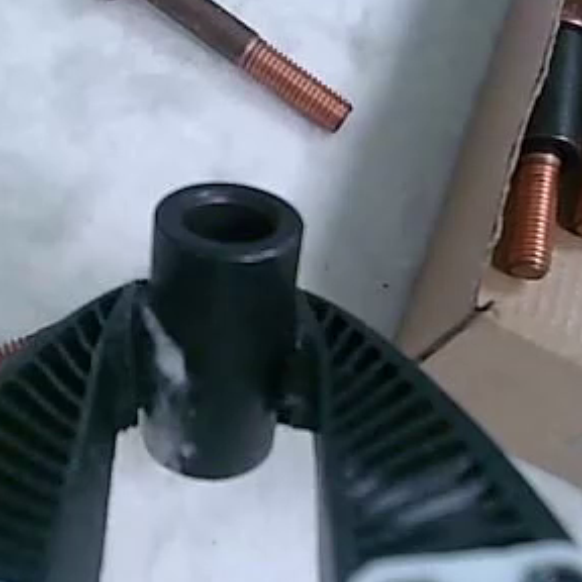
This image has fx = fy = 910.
the loose bolt located at (199, 11) / the black sleeve located at (227, 326) distance - 12.3 centimeters
the black sleeve width (real) - 2.1 centimeters
longest side of the black sleeve - 4.2 centimeters
the black sleeve range from camera - 11.9 centimeters
the loose bolt depth from viewpoint - 22.5 centimeters
